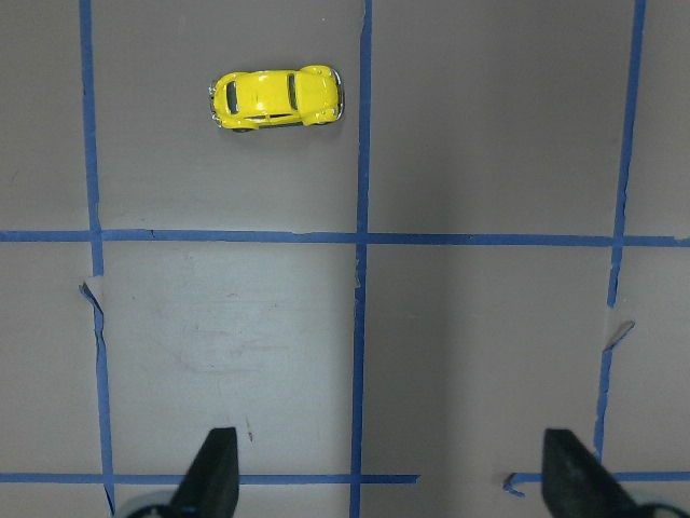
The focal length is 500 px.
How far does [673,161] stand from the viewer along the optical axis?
460mm

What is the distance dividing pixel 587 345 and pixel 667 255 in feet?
0.375

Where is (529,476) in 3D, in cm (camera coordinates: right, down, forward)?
(18.1, 21.9, 50.1)

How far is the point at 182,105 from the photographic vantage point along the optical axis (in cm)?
43.7

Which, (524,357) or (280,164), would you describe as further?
(524,357)

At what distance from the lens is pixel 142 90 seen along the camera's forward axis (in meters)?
0.434

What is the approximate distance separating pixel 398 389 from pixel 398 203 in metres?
0.179

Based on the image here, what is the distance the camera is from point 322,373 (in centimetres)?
47.8

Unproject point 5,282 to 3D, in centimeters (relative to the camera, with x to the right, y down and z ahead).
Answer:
(-31.4, 2.2, 45.4)

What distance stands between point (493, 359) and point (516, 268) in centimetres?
9.2

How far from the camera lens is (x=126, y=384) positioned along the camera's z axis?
0.472 meters

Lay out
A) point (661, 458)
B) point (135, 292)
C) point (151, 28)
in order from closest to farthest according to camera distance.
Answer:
point (151, 28), point (135, 292), point (661, 458)

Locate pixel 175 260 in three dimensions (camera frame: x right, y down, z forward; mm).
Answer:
(-160, 2, 457)

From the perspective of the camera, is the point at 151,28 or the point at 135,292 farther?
the point at 135,292

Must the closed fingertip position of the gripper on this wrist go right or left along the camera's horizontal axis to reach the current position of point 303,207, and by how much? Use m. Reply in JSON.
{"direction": "left", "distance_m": 0.054}

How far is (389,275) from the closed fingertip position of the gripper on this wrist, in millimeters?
309

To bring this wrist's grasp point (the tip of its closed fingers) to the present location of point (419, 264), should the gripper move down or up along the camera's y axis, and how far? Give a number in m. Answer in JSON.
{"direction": "up", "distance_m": 0.052}

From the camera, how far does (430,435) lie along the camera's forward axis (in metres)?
0.491

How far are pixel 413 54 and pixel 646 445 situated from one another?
1.459ft

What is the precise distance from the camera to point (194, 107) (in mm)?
438

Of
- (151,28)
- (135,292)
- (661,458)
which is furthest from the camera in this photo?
(661,458)

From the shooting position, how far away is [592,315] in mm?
479

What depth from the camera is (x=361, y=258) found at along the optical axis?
46.3 cm

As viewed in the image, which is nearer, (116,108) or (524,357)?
(116,108)

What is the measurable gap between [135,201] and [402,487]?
1.231ft

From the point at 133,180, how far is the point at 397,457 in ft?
1.185

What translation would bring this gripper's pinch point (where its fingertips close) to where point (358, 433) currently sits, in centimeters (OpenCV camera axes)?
(-0.3, 11.3, 32.7)
